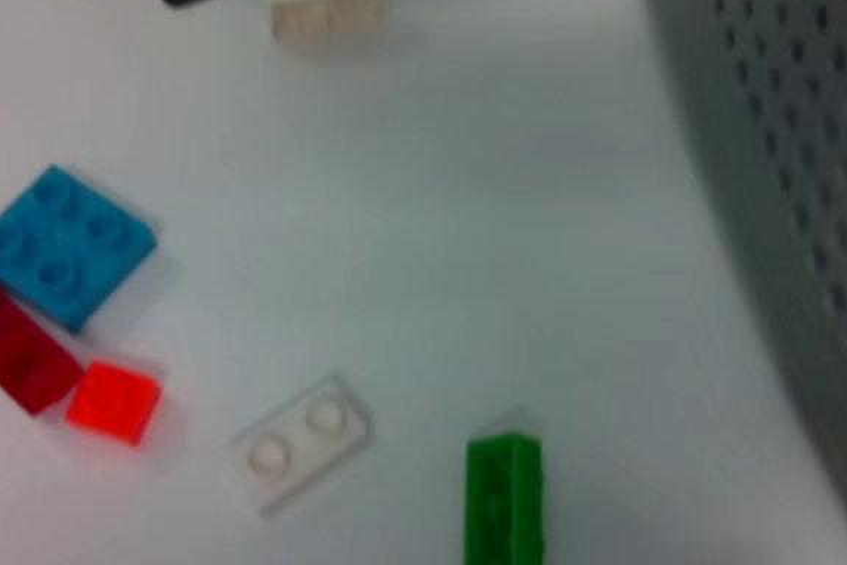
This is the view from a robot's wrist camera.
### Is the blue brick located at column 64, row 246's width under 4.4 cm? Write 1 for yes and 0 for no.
1

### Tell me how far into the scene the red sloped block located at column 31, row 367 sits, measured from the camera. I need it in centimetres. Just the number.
20.5

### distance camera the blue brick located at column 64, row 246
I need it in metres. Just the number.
0.216

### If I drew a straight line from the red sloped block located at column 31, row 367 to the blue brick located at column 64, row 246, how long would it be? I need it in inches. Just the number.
1.2

